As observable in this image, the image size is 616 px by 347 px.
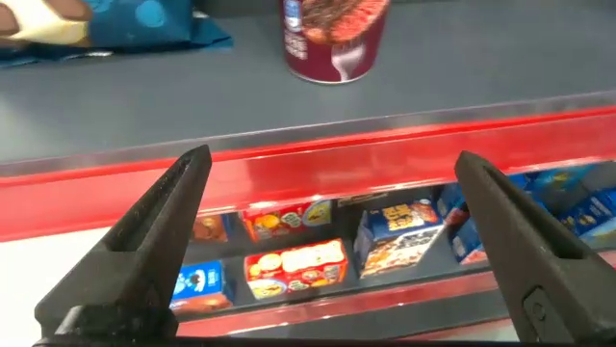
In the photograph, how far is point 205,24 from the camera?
24.0cm

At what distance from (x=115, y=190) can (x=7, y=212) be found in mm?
64

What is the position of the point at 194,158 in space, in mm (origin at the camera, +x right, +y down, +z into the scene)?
(-40, -7, 111)

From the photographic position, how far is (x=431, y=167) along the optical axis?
20.9 centimetres

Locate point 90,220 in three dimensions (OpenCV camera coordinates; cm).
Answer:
(-13.5, 2.7, 19.4)

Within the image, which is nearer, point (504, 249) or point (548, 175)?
point (504, 249)

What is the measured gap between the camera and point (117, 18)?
19.6 centimetres

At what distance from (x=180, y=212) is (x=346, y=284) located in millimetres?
448

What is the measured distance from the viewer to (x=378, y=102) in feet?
0.670

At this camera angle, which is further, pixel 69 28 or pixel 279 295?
pixel 279 295

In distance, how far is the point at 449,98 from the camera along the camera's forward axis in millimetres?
207

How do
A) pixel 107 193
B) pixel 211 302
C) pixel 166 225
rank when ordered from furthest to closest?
1. pixel 211 302
2. pixel 107 193
3. pixel 166 225

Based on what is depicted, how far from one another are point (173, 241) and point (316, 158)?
0.117 metres

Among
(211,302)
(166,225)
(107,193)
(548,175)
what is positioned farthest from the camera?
(548,175)

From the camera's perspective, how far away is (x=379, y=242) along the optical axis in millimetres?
416

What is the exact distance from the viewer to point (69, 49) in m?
0.222

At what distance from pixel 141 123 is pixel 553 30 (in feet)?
1.067

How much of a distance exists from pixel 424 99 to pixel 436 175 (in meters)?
0.051

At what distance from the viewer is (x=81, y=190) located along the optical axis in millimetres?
184

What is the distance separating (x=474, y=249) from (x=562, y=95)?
33.1 cm

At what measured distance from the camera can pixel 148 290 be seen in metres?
0.077

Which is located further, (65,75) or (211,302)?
(211,302)

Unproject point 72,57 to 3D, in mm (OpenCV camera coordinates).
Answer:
(-172, -88, 227)
